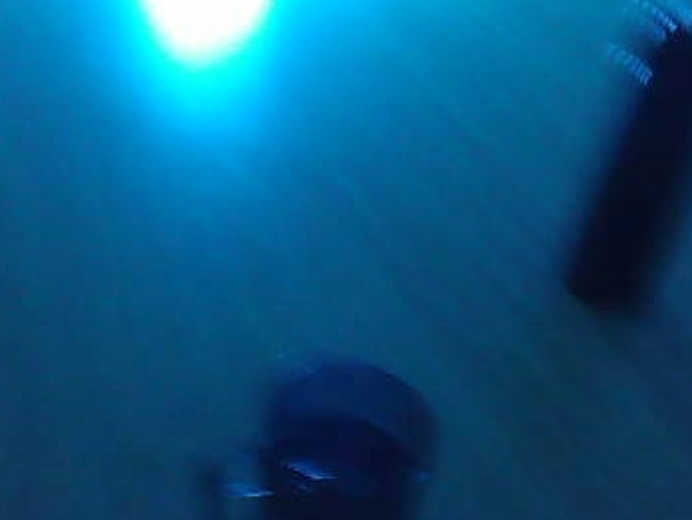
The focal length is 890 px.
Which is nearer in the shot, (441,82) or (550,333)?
(550,333)

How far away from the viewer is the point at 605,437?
537mm

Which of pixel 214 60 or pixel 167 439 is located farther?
pixel 214 60

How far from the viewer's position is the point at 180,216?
63.6cm

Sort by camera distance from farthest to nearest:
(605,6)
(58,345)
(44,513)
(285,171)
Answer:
(605,6), (285,171), (58,345), (44,513)

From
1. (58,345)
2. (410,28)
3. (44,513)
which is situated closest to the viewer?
(44,513)

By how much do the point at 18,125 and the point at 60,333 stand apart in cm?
22.9

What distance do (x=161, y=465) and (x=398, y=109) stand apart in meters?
0.427

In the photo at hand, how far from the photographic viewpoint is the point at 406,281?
61.9cm

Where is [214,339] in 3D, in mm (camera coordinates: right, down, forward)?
(-81, 49, 549)

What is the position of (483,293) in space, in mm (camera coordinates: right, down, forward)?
(96, 23, 622)

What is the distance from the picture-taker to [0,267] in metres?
0.569

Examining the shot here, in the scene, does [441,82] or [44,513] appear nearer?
[44,513]

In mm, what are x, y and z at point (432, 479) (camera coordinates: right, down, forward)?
(47, 121, 494)

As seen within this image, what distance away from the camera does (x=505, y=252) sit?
0.661 meters

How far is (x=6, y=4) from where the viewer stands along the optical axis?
32.58 inches

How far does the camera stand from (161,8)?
0.867 meters

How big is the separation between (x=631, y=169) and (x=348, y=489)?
0.310 m

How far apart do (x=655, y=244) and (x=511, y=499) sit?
0.699ft

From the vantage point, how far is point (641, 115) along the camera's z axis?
1.802ft

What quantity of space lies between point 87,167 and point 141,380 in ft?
0.707

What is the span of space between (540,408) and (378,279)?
14.1cm

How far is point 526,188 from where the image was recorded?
0.730m
